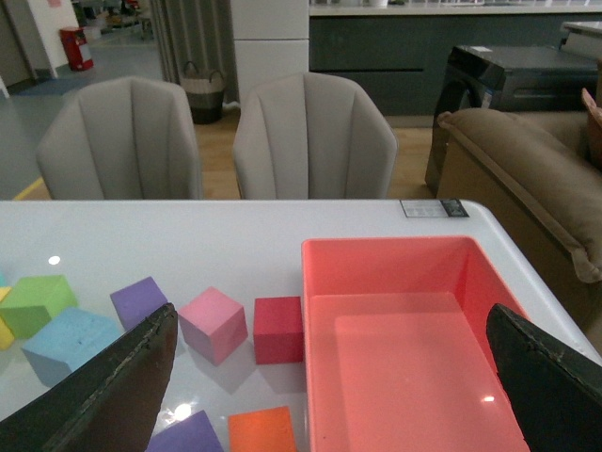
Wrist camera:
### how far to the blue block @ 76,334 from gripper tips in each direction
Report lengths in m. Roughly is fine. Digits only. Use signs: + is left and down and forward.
(0.27, 0.25, 0.23)

